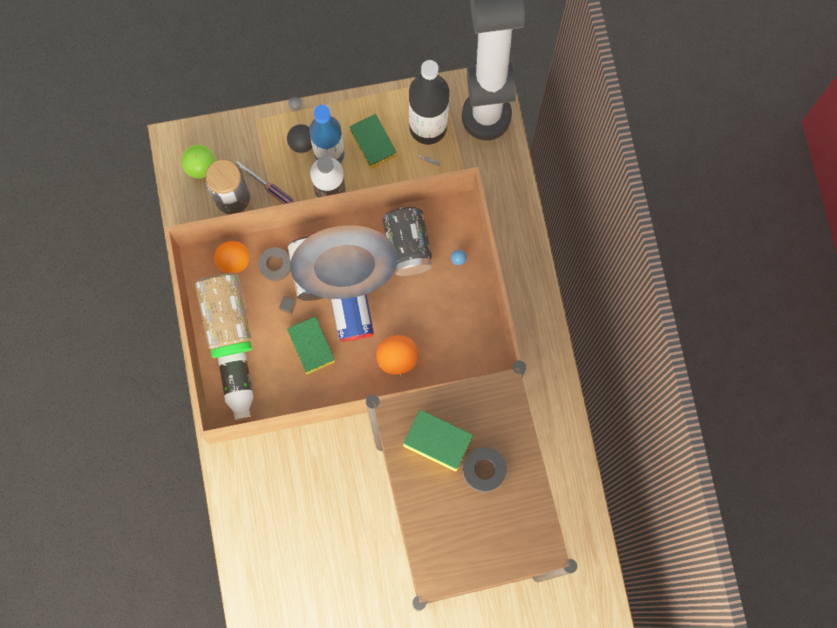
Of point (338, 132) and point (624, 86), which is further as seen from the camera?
point (624, 86)

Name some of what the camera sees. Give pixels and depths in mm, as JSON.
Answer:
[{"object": "ball", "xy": [459, 257], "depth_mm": 2672}, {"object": "sponge", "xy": [310, 344], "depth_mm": 2637}]

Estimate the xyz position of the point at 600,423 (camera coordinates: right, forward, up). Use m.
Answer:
(0.409, 3.118, -0.246)

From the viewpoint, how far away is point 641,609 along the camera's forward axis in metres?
3.032

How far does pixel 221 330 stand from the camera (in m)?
2.531

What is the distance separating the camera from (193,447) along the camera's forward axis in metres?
3.413

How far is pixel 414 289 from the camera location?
2.689m

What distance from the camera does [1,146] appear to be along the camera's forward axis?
357.8cm

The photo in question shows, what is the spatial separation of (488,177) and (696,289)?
96.9 centimetres

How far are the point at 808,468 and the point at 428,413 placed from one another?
5.448 feet

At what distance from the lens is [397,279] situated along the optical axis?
269.3 cm

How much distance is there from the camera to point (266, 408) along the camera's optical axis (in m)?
2.638

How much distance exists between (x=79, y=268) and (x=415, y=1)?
3.669ft

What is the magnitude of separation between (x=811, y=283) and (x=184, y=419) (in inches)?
63.36

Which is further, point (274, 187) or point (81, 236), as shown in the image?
point (81, 236)

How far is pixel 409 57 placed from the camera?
3633 millimetres

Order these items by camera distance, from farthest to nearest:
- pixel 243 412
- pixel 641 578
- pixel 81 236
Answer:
pixel 81 236 → pixel 641 578 → pixel 243 412

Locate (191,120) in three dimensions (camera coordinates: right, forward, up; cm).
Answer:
(-45.3, 276.4, 38.5)
